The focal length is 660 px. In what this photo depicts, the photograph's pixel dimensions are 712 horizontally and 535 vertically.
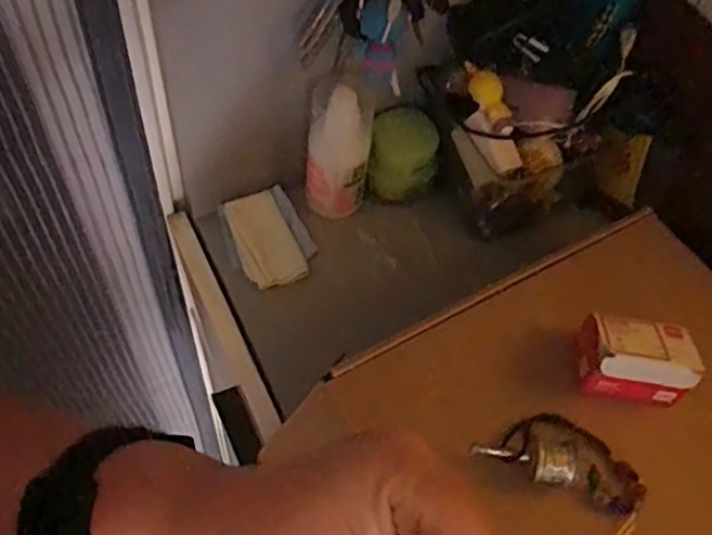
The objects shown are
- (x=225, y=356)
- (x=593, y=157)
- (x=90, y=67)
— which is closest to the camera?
(x=90, y=67)

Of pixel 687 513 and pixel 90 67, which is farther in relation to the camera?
pixel 687 513

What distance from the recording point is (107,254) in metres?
0.545

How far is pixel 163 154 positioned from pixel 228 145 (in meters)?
0.049

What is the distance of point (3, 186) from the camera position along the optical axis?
46.7 cm

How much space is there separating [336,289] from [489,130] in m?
0.179

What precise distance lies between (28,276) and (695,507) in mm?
530

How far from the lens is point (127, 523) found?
9.18 inches

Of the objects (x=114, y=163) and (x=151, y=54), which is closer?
(x=151, y=54)

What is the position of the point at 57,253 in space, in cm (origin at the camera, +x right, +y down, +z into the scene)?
(-23.8, -1.1, 52.5)

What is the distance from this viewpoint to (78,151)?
1.547ft

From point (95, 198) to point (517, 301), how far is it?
0.332m

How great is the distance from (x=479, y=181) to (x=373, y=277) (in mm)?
120

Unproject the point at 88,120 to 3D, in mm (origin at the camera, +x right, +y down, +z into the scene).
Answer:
(-184, -101, 456)

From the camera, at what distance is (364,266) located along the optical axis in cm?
55.2

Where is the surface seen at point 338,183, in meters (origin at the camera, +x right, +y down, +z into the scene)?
(-0.013, -0.064, 0.510)

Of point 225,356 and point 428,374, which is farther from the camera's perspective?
point 225,356

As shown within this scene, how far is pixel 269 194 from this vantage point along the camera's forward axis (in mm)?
528

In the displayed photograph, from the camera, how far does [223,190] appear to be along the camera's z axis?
1.722 ft

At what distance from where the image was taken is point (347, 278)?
0.555 metres

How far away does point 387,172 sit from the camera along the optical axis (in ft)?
1.735

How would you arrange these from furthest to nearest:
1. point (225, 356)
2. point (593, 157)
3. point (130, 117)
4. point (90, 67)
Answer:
point (225, 356) > point (593, 157) > point (130, 117) > point (90, 67)

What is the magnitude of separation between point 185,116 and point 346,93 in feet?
0.392
